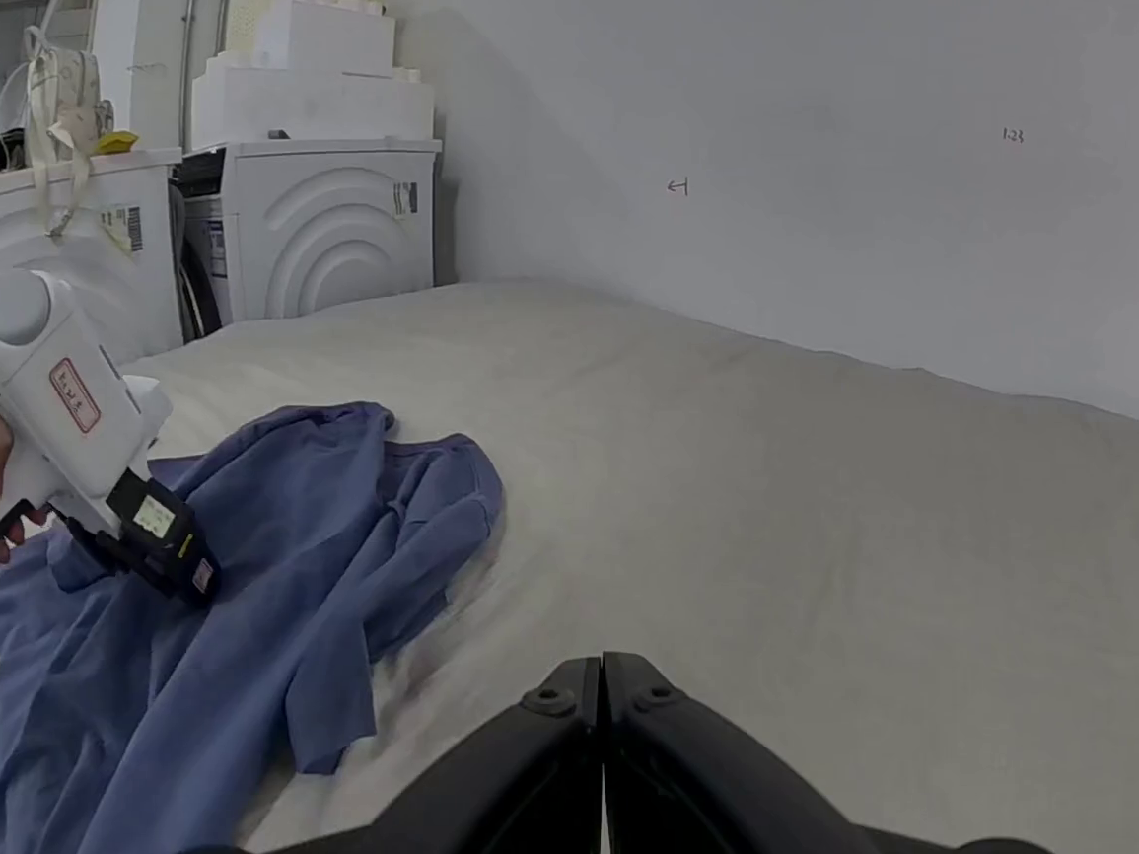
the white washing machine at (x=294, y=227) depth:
95 cm
